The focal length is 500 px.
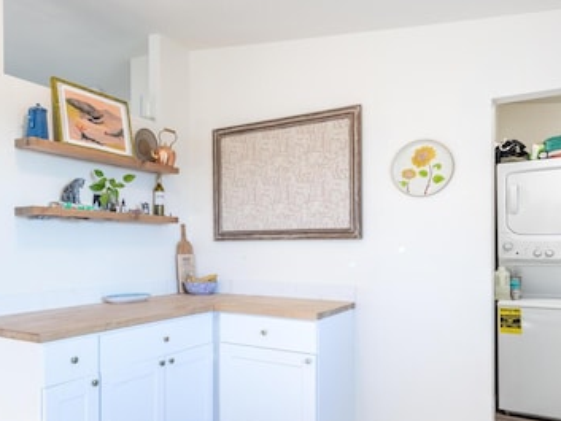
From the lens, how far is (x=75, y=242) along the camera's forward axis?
8.71 feet

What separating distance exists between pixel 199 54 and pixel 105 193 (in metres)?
1.39

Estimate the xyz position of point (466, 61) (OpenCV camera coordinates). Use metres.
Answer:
(0.96, -0.78, 2.94)

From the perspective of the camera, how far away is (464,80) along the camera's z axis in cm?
293

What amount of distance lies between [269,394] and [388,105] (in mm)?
1781

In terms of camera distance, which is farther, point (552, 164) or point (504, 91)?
point (552, 164)

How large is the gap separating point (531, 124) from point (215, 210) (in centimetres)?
293

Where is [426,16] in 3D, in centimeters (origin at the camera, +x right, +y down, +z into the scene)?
(75, -102, 291)

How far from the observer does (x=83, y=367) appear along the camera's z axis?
192 centimetres

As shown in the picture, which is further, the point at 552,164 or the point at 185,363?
the point at 552,164

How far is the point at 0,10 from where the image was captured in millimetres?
2281

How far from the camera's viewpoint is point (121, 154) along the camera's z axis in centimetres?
283

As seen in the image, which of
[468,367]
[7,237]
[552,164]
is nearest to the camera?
[7,237]

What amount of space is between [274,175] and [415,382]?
149 cm

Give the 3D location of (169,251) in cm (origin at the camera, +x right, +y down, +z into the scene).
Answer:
(-79, 29, 339)

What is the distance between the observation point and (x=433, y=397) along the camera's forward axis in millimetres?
2880

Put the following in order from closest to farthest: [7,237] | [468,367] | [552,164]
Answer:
1. [7,237]
2. [468,367]
3. [552,164]

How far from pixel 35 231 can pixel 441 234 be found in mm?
2187

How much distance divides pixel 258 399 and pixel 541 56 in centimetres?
228

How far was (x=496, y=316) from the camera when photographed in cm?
393

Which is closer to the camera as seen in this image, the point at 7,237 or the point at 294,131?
the point at 7,237

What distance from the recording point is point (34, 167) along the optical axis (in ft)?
7.95

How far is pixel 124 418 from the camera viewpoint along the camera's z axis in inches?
83.4
